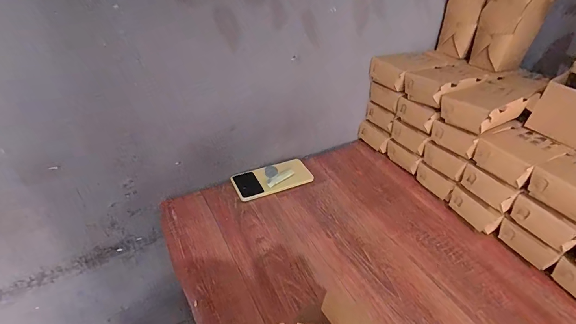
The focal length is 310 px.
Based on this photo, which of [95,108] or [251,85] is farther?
[251,85]

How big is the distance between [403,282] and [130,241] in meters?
0.502

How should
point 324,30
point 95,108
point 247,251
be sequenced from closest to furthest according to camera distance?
point 95,108 → point 247,251 → point 324,30

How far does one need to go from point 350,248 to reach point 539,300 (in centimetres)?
28.7

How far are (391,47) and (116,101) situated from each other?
0.572 metres

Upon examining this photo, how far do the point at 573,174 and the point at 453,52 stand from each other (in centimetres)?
37.7

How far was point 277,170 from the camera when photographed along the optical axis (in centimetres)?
66.1

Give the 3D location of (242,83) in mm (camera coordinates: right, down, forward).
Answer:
(-82, -143, 562)

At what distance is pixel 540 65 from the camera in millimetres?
660

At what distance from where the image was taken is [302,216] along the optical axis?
0.574 m

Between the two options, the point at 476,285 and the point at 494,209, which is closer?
the point at 476,285

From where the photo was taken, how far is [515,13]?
58.7 centimetres

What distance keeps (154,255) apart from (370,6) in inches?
26.38

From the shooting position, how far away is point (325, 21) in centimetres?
55.4

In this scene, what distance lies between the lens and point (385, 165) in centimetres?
71.9

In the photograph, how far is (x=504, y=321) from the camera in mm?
437

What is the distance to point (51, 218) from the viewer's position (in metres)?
0.514

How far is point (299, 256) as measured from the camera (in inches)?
20.14

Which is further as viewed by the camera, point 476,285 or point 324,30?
point 324,30

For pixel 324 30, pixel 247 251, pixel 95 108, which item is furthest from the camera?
pixel 324 30

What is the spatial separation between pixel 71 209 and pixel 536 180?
29.20 inches

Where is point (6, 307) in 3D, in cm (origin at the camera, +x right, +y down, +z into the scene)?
(-49.1, 25.3, 55.7)

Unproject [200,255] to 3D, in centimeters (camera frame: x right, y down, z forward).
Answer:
(-14.0, 14.8, 50.2)
